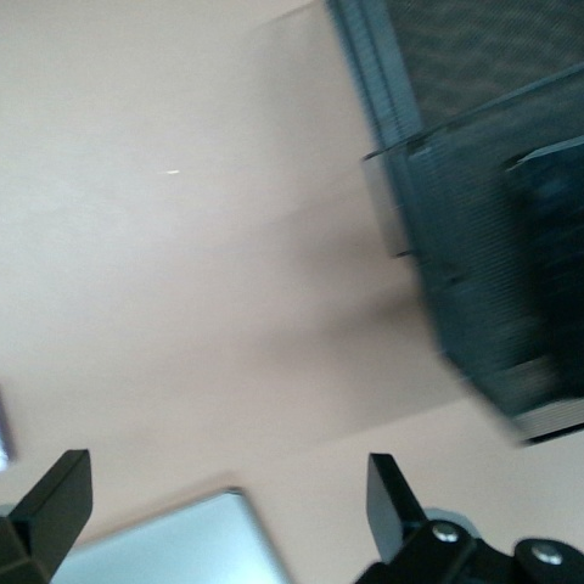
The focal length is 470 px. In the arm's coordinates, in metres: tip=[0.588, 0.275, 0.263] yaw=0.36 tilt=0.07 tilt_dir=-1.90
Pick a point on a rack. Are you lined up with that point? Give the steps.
Rack: at (504, 243)
Spot straight below the gripper: (262, 310)
Gap right in the picture ≈ 0.152 m
Gap up in the picture ≈ 0.068 m
Picture right, in the arm's axes = (cos(yaw), sin(yaw)) = (cos(0.36), sin(0.36)) = (0.936, 0.352)
Picture up, in the arm's axes = (-sin(yaw), cos(yaw)) = (-0.352, 0.936)
Move = gap right · picture right + gap up · picture up = 0.152 · (0.936, 0.352) + 0.068 · (-0.352, 0.936) = (0.118, 0.117) m
New position = tip + move = (0.588, 0.275) + (0.118, 0.117) = (0.706, 0.392) m
Distance to move = √(0.118² + 0.117²) = 0.166 m
Lined up (within 0.02 m)? 0.166 ≥ 0.02, so no
